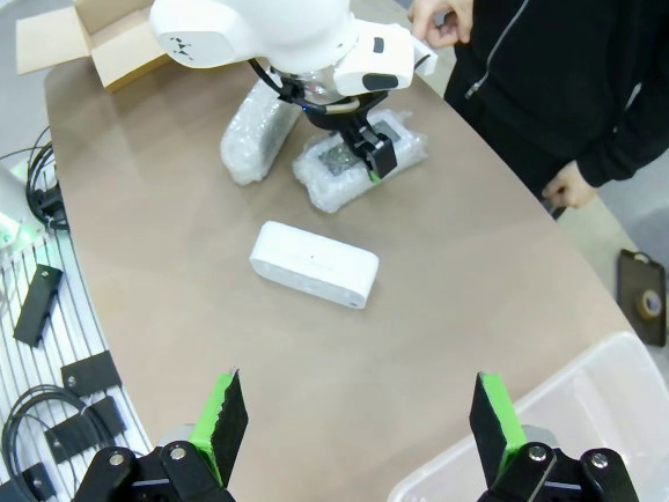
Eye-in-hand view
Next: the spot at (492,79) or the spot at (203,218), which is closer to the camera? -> spot at (203,218)
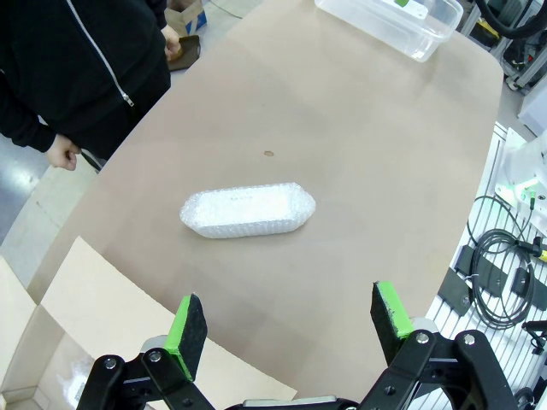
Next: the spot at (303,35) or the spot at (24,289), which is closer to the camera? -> spot at (24,289)
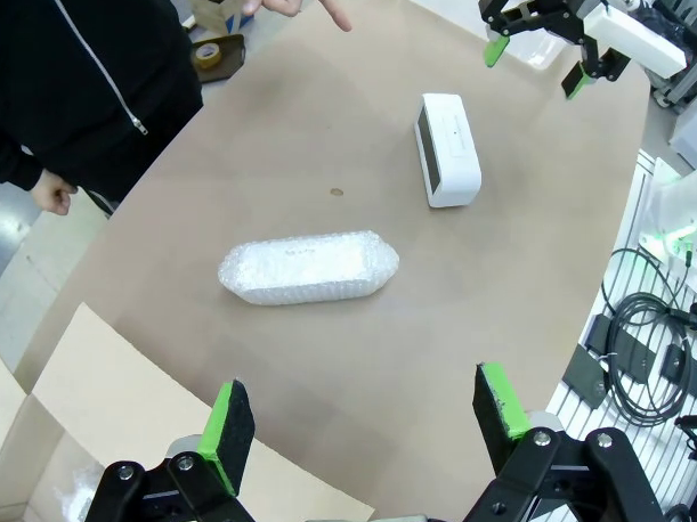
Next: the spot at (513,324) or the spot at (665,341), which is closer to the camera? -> spot at (513,324)
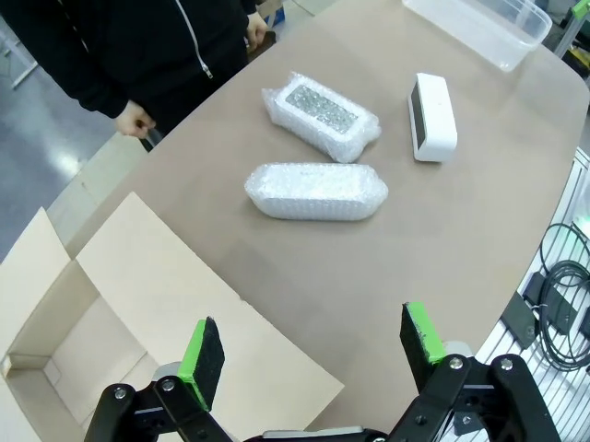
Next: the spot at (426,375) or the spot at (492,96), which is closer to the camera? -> spot at (426,375)
